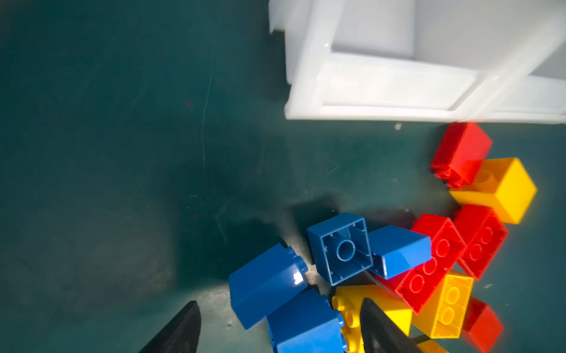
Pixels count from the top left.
In this photo, the way the yellow lego at (x=502, y=189) must go, left or right, to reach the blue lego at (x=339, y=241) is left.
The displacement taking the red lego at (x=464, y=146) to the blue lego at (x=339, y=241), expressed in the camera's left/right, up/down and forward/back, is 10.4 cm to the left, 6.2 cm down and 2.7 cm back.
